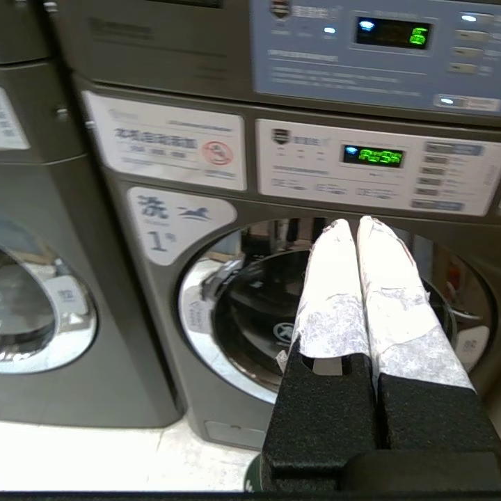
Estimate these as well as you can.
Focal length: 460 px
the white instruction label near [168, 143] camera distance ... 53.6 cm.
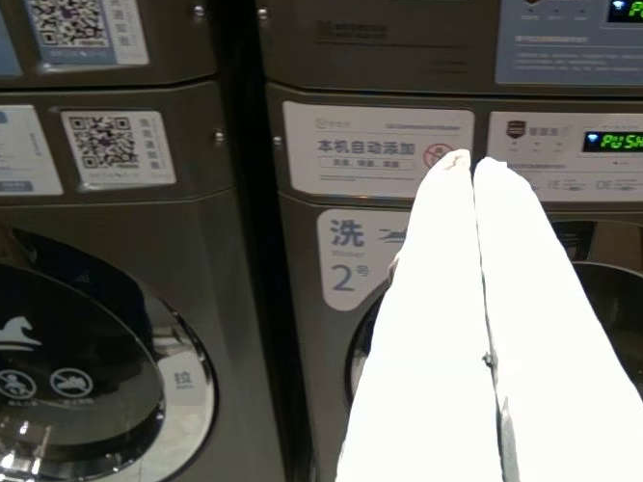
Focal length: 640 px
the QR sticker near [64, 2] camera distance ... 57.0 cm.
